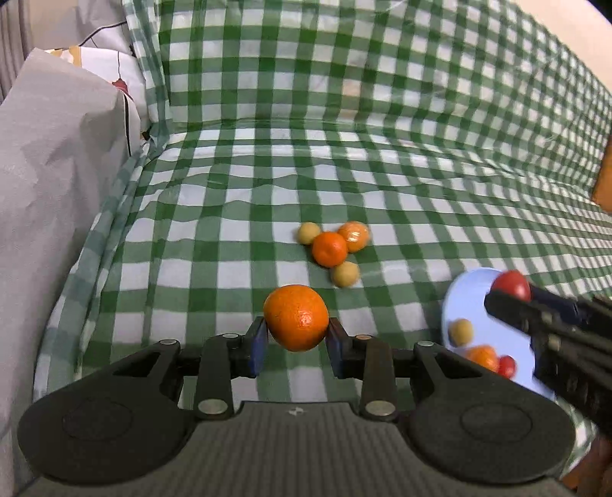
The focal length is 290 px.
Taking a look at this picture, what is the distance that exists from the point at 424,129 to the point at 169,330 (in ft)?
1.89

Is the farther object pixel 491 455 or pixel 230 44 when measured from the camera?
pixel 230 44

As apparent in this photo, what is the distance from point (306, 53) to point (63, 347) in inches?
20.45

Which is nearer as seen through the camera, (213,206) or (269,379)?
(269,379)

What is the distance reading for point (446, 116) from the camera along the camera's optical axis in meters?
0.49

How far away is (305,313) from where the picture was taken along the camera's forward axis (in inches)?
5.34

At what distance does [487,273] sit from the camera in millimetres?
303

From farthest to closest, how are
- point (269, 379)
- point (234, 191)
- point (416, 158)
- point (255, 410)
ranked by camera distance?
point (416, 158)
point (234, 191)
point (269, 379)
point (255, 410)

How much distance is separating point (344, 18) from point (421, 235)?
14.92 inches

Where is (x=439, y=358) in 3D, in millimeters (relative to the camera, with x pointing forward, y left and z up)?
(83, -47, -35)

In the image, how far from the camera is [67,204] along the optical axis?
0.700 ft

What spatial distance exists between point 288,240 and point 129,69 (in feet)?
1.24

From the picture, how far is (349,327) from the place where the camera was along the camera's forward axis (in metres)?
0.27

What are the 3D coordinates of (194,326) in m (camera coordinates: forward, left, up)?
(0.241, 0.094, -0.065)

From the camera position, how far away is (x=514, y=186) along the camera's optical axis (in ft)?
1.57

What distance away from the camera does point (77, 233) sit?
0.23 meters

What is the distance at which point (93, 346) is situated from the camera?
20.3cm

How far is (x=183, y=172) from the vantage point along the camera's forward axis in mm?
374

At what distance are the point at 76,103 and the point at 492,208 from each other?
0.64 meters

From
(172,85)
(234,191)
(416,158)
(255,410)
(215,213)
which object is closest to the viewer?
(255,410)

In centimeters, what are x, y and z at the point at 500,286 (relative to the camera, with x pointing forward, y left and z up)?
(14.5, -12.6, -2.0)

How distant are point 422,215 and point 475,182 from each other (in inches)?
7.71

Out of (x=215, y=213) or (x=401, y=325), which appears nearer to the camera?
(x=401, y=325)
